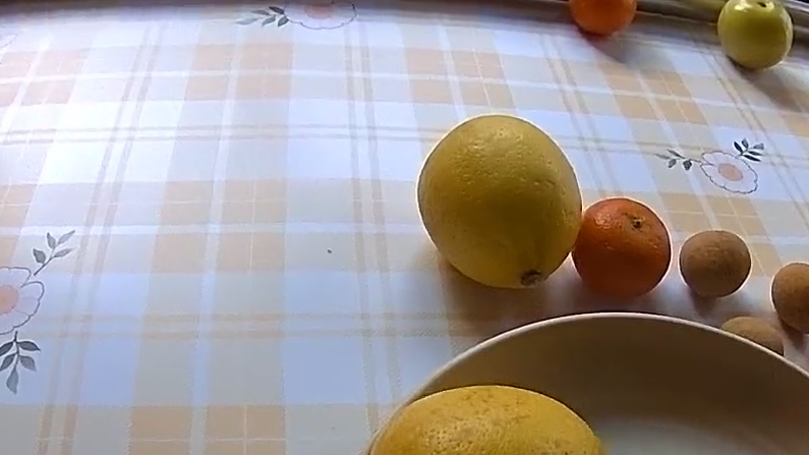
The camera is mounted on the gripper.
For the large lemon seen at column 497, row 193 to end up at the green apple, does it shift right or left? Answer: right
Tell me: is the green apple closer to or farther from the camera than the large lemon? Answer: farther
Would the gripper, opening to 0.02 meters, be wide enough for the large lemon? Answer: no
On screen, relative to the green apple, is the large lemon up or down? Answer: down
